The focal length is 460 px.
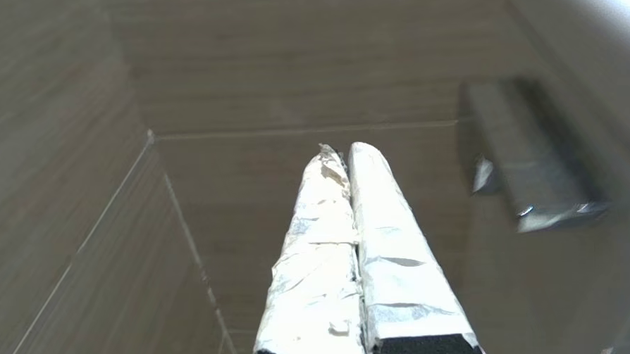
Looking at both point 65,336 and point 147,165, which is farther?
point 147,165

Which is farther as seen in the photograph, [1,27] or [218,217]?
[218,217]

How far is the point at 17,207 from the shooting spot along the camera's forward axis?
288mm

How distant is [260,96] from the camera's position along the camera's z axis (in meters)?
0.379

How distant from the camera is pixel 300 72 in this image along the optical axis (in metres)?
0.367

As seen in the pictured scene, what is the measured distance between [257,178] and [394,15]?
187mm

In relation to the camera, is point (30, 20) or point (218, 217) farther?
point (218, 217)

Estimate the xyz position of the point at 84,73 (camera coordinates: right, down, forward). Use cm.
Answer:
(-18.4, -8.3, 36.1)

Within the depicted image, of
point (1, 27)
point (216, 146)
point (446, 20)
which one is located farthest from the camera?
point (216, 146)

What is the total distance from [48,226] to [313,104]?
0.723 feet

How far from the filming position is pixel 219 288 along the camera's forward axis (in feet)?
1.797

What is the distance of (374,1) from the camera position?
1.100ft

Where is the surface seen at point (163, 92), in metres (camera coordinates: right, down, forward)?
(-0.127, -0.070, 0.377)

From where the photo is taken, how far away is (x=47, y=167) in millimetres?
319

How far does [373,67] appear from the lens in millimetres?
365

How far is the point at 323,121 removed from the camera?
15.48 inches

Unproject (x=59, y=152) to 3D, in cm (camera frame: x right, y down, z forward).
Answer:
(-19.0, -1.8, 33.3)

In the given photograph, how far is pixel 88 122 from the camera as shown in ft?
1.205

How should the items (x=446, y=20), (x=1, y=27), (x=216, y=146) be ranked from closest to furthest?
(x=1, y=27)
(x=446, y=20)
(x=216, y=146)

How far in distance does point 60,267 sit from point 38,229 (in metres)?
0.036

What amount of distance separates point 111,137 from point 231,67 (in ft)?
0.408

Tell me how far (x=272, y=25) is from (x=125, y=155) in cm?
17.7

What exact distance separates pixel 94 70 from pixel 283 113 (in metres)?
0.156
